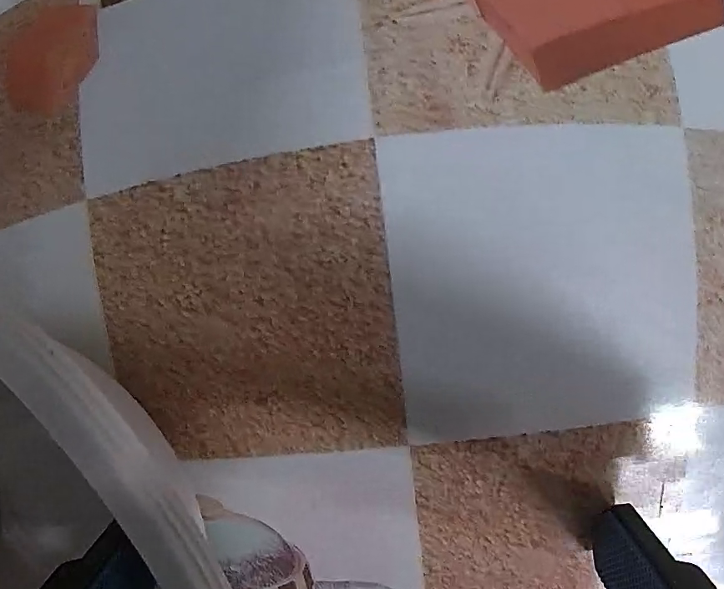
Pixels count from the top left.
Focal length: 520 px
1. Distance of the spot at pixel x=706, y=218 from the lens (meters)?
Roughly 0.092 meters.
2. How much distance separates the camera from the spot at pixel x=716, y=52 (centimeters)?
It's roughly 8.6 centimeters from the lens.
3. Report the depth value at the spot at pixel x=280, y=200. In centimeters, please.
About 10.0 centimeters from the camera.
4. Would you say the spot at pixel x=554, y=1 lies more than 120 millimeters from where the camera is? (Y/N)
N
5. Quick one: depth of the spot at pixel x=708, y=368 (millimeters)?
Looks like 95 millimeters.
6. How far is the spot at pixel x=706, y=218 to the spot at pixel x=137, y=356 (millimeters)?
128 millimeters
